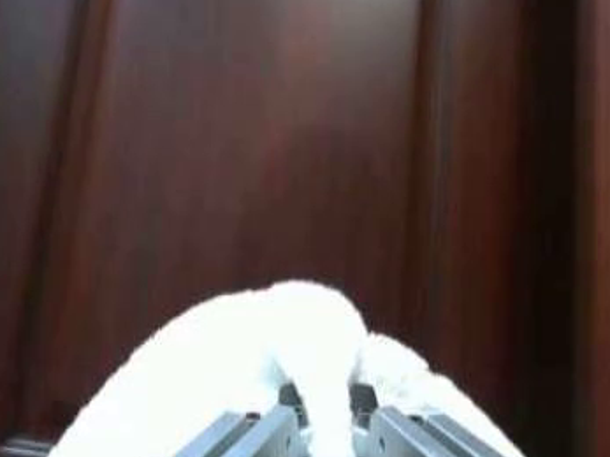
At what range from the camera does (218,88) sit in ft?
1.78

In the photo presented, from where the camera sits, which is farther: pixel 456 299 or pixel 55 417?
pixel 456 299

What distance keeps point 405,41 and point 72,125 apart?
375 millimetres

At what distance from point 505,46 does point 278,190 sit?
1.049ft

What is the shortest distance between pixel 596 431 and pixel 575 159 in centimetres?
22.7

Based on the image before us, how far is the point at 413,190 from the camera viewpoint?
2.034ft

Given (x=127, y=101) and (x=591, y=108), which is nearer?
(x=127, y=101)

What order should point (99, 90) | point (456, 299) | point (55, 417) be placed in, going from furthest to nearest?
point (456, 299)
point (55, 417)
point (99, 90)

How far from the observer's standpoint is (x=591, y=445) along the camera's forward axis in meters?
0.59

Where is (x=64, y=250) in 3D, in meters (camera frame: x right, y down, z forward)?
(-0.182, 0.012, 0.426)

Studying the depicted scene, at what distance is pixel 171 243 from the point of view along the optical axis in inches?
18.41

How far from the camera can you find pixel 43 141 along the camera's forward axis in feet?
1.37

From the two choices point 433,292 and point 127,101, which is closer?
point 127,101

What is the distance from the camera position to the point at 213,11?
538mm

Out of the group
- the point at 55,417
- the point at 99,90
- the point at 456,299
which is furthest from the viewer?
the point at 456,299

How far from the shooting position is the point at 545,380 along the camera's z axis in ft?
2.11

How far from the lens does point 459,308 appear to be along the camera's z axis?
26.29 inches

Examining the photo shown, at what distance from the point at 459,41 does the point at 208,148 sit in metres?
0.28

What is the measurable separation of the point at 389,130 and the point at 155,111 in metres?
0.25

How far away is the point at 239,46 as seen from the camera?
1.787ft

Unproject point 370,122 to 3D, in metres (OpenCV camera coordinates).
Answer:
(0.069, -0.086, 0.606)

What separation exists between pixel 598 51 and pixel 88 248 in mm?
578

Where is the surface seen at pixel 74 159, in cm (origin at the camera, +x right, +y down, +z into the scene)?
(-17.6, -4.0, 43.1)
